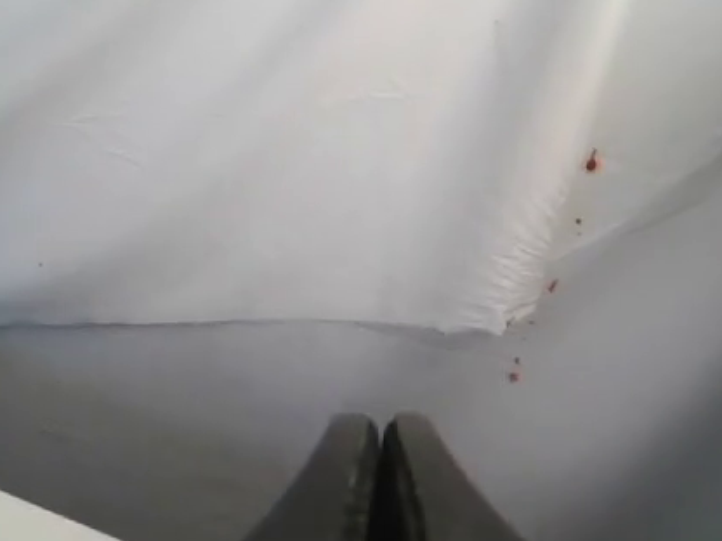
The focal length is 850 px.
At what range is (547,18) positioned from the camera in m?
0.790

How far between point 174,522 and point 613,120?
2.374 ft

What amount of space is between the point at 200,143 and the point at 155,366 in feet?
0.932

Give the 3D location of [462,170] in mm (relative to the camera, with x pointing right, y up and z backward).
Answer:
(102, 100, -858)

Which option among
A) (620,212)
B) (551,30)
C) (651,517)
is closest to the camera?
(551,30)

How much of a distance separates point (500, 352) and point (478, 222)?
16.6cm

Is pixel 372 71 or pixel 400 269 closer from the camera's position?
pixel 372 71

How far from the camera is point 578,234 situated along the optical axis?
34.54 inches

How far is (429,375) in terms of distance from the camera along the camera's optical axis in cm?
96.4

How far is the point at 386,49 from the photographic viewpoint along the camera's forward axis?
0.836 meters

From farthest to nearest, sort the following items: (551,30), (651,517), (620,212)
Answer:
(651,517)
(620,212)
(551,30)

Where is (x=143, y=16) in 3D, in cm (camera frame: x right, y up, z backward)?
(-21.9, 25.6, -87.1)

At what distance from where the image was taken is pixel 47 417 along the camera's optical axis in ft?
3.538

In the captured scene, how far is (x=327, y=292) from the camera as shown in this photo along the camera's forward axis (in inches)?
37.16

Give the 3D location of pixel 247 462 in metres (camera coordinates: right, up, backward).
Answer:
(-0.139, -0.235, -1.047)

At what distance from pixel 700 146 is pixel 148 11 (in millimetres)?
559

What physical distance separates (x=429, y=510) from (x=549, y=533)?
97.9 centimetres

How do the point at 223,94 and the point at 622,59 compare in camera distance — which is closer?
the point at 622,59

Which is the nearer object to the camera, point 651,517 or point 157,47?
point 157,47

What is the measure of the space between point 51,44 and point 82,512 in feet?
1.953

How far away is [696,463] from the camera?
93.8 cm

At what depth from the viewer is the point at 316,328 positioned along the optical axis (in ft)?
3.166

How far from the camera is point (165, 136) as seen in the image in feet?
2.992
